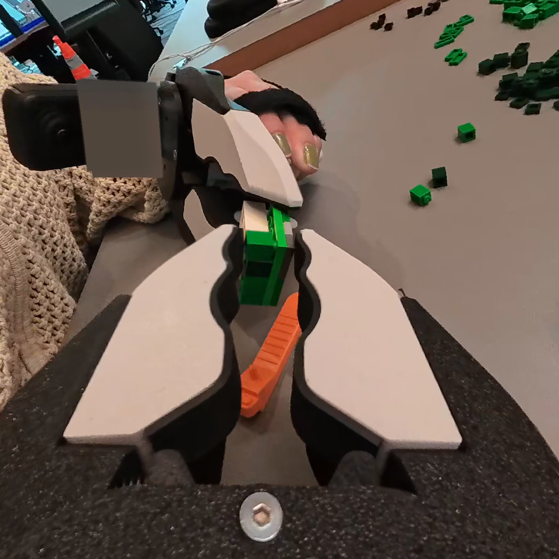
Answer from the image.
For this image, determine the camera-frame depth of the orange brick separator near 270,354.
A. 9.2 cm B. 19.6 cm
B. 19.6 cm

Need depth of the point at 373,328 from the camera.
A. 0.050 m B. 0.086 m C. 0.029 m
B. 0.086 m

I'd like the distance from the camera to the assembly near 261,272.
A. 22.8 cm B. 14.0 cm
B. 14.0 cm

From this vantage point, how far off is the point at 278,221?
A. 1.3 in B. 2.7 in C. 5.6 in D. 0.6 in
C. 5.6 in

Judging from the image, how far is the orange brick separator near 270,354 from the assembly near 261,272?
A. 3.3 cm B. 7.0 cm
B. 7.0 cm

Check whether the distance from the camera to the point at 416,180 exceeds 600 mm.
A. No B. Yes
A. No

